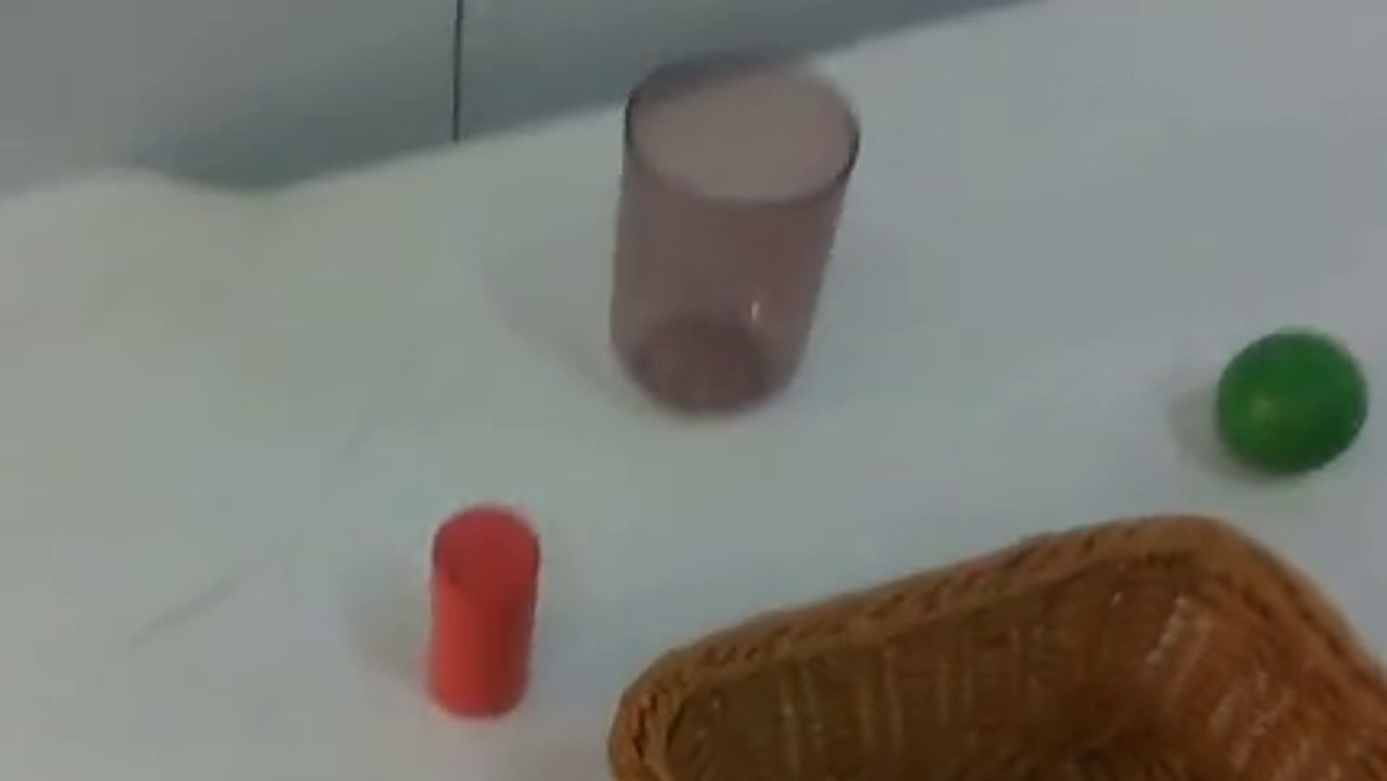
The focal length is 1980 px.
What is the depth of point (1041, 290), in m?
0.699
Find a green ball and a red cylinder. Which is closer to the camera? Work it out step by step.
Green ball: at (1294, 400), depth ~ 63.1 cm
Red cylinder: at (487, 555), depth ~ 53.3 cm
Compare the depths: 53.3 < 63.1
Answer: red cylinder
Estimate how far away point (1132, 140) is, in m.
0.758
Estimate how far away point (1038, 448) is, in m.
0.647
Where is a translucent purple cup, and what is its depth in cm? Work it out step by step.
Position in the image: (740, 144)
Endpoints: (718, 412), (747, 60)
Apparent size = sqrt((747 - 718)**2 + (412 - 60)**2) = 353 px
Real size ~ 11.4 cm
Depth = focal length * real size / apparent size = 1980 * 11.4 / 353 = 63.9 cm
